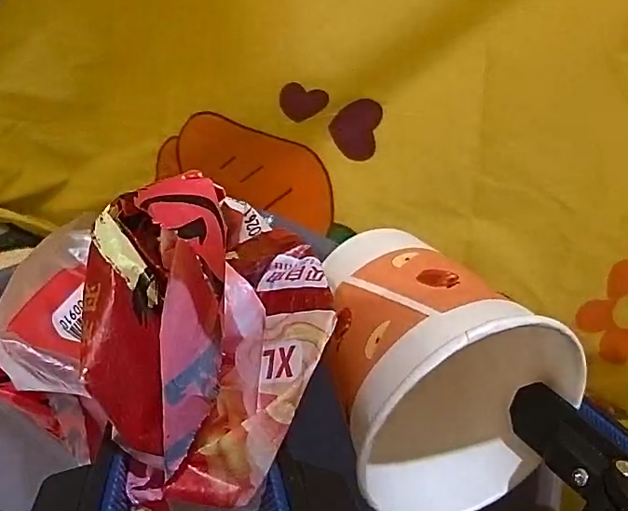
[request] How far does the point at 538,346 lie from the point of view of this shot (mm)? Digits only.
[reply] 148
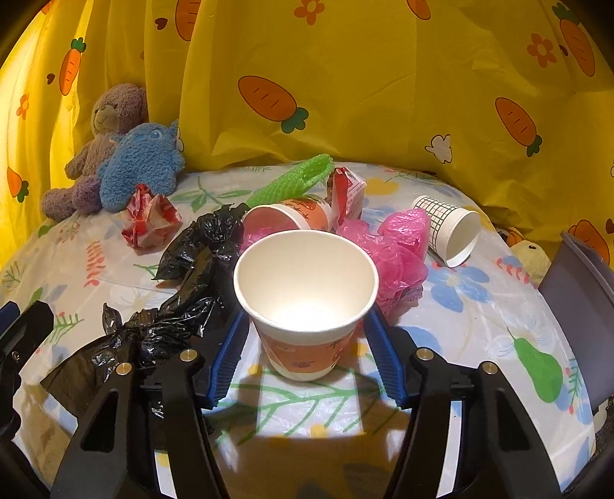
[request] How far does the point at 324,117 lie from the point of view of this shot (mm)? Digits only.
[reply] 411
